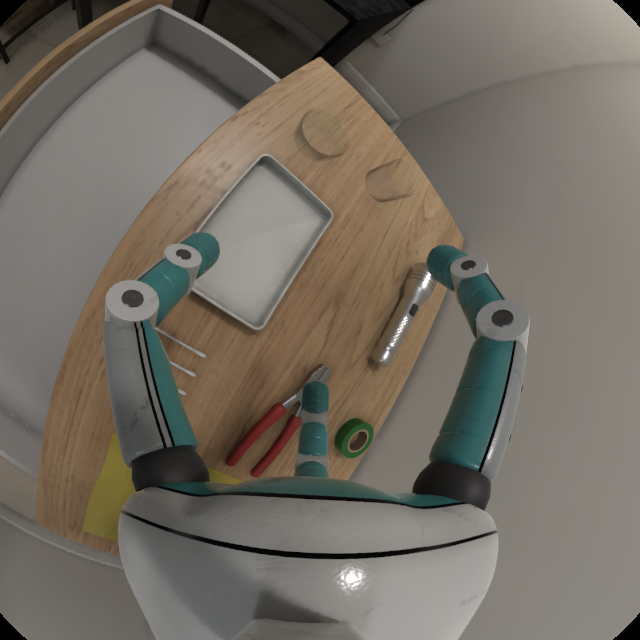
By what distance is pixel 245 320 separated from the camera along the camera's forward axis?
261 mm

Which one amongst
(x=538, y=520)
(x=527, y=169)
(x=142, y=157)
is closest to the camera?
(x=538, y=520)

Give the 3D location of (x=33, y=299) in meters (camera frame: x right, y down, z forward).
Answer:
(-0.426, -0.031, 0.219)

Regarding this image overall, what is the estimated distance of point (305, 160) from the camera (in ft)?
0.90

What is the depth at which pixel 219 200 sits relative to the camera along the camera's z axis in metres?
0.23

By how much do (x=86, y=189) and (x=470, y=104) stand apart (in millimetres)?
1432

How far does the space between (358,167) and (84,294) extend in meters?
0.43

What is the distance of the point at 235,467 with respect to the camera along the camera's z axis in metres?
0.28

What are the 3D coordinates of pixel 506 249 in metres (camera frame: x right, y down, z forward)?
(0.356, -0.135, 0.399)

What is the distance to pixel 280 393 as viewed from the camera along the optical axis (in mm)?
302

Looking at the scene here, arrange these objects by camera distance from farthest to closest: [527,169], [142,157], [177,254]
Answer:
[527,169] > [142,157] > [177,254]

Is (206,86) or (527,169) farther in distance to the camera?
(527,169)

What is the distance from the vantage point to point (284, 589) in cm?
1.6

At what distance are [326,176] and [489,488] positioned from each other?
1.090ft

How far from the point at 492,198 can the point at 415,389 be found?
1.568 feet

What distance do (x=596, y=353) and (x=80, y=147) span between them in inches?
31.56

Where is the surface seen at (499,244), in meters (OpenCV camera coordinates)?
(0.353, -0.149, 0.416)

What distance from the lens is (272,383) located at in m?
0.29

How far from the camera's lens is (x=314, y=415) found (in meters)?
0.16

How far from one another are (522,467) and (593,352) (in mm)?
182

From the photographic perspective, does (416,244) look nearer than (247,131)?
No

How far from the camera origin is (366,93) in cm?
117.6

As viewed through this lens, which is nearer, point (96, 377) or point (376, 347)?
point (96, 377)
